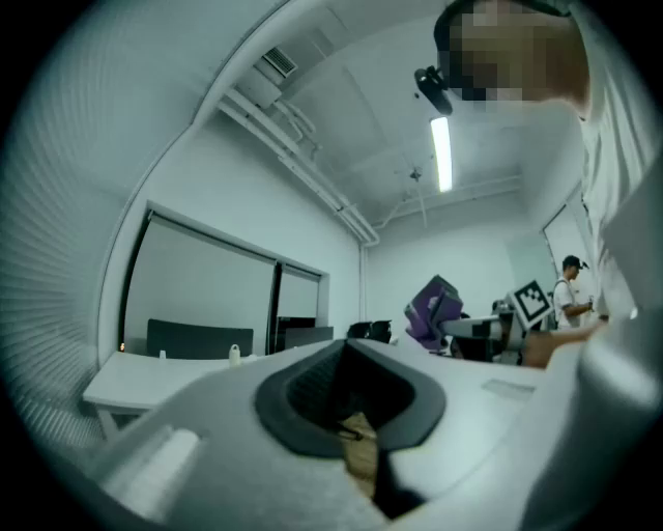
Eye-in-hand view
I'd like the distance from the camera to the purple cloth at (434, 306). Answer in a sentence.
The distance between the lens and the purple cloth at (434, 306) is 245 millimetres.
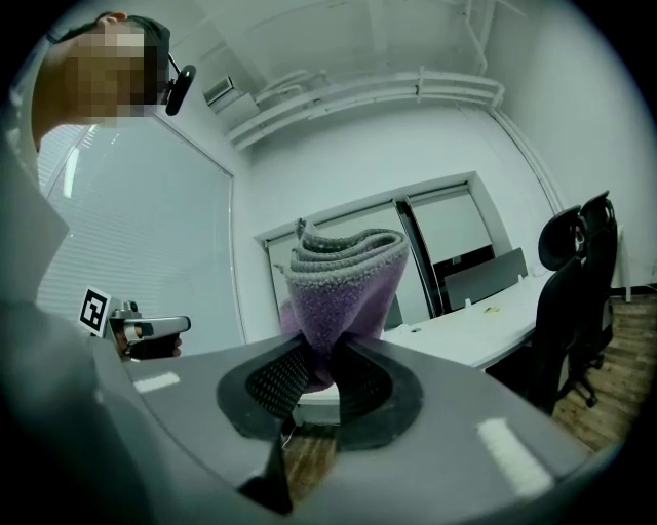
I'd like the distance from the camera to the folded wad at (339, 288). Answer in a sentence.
The distance between the lens and the folded wad at (339, 288) is 77 millimetres.
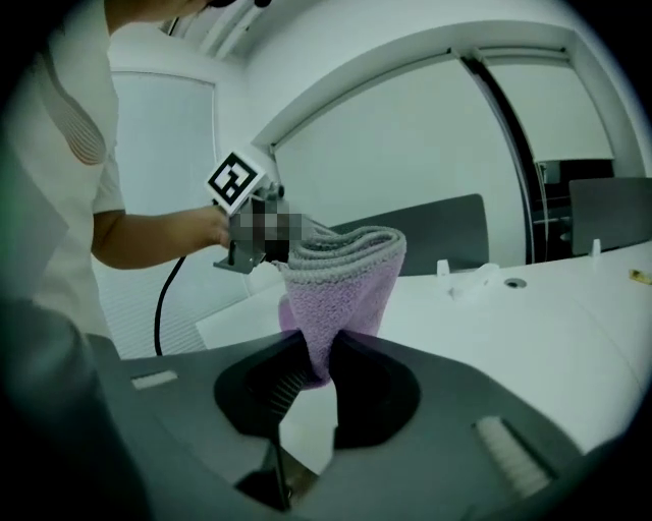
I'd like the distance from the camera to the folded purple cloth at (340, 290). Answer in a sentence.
The distance between the lens and the folded purple cloth at (340, 290) is 80 millimetres.
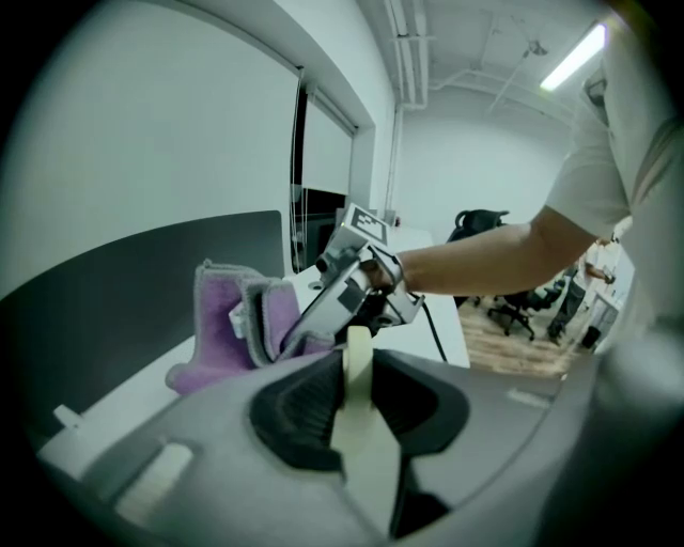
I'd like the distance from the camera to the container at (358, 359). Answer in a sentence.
The distance between the lens and the container at (358, 359) is 95 millimetres.
